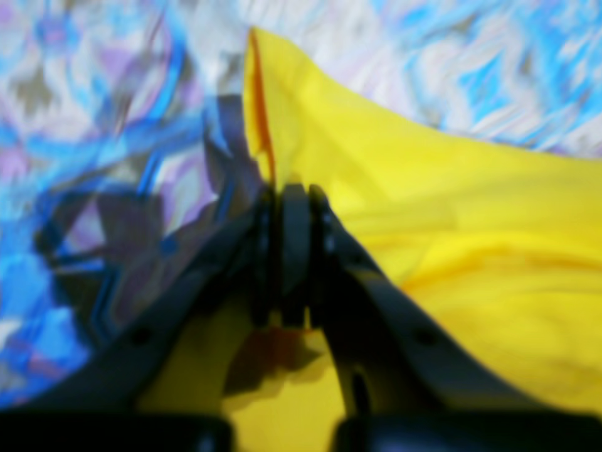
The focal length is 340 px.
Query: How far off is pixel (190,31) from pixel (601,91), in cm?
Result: 24.6
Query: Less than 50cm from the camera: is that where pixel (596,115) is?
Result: Yes.
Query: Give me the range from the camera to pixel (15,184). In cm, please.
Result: 12.5
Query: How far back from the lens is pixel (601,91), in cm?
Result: 21.7
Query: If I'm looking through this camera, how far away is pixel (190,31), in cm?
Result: 14.3
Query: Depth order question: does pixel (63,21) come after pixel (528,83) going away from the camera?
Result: No.
